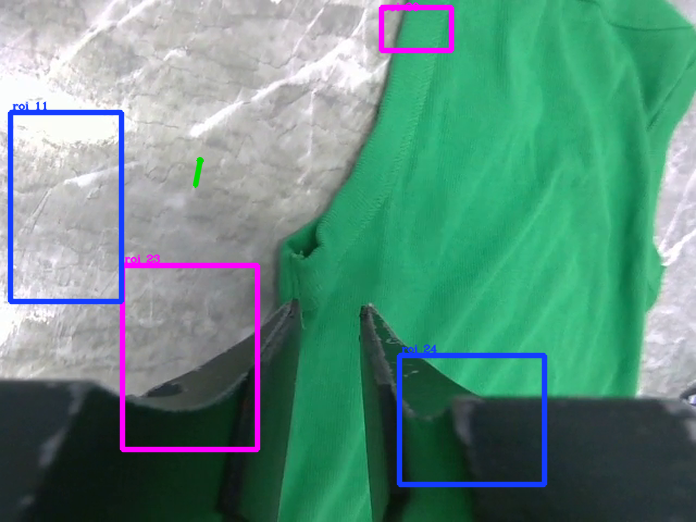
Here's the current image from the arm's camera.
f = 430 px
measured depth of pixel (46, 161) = 14.2 cm.
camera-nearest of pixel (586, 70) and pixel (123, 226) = Pixel (123, 226).
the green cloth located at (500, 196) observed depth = 24.9 cm.
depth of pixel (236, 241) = 18.0 cm.
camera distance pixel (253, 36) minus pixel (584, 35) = -8.5 cm.
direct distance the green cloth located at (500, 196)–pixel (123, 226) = 19.8 cm.
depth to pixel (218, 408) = 6.1 cm.
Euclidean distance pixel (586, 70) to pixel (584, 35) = 2.0 cm.
